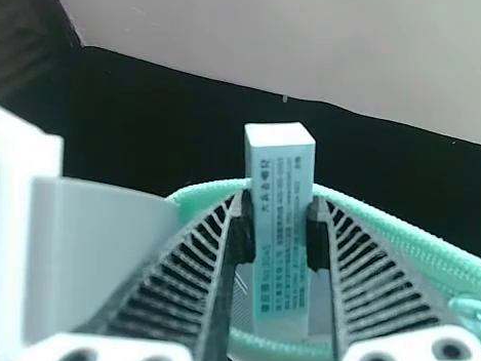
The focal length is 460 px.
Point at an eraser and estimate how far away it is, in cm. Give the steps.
Location: (278, 157)
Edges: (279, 123), (284, 338)
Size in pixels = √((284 - 279)² + (338 - 123)²) = 215 px
Actual size ≈ 6.5 cm
Depth = focal length × actual size / size in pixels = 460 × 6.5 / 215 = 13.9 cm
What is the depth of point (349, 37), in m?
0.415
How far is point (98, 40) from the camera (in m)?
0.644
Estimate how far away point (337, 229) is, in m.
0.117
